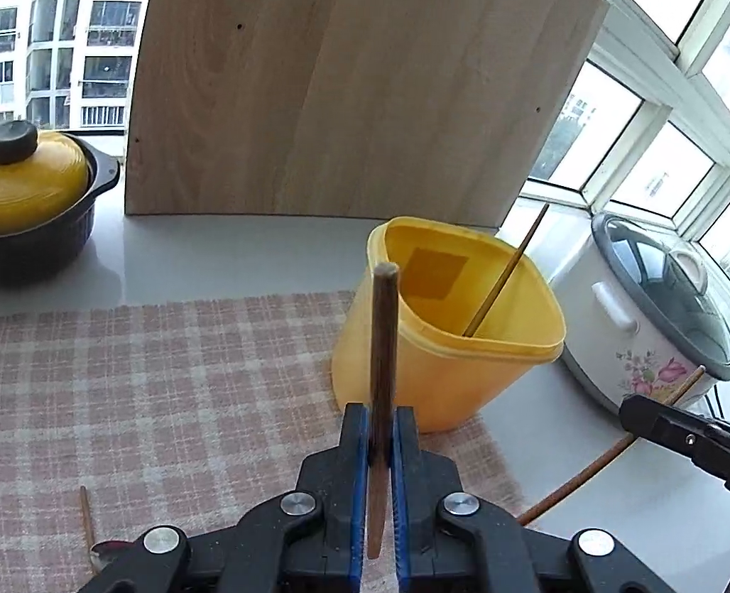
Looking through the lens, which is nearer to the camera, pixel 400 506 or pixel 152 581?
pixel 152 581

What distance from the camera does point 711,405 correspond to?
59.1cm

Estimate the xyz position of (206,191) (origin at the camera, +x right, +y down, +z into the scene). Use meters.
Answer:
(-0.169, -0.112, 0.437)

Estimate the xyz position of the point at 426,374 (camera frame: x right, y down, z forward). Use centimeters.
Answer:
(3.9, 4.9, 27.2)

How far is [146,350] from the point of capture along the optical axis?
0.32 m

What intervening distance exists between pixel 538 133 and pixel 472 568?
2.084 ft

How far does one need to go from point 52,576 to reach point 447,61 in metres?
0.59

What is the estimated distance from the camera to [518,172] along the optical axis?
2.029ft

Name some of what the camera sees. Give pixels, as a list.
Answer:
- dark chopstick [380,349]

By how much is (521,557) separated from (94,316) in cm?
36.0

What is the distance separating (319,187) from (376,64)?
156mm

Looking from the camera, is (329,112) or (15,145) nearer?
(15,145)

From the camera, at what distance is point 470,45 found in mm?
437

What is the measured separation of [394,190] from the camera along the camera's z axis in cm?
54.8

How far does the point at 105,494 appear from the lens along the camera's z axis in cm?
23.1

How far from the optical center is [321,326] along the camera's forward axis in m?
0.41

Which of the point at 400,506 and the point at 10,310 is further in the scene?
the point at 10,310

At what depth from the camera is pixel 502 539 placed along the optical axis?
0.213 ft
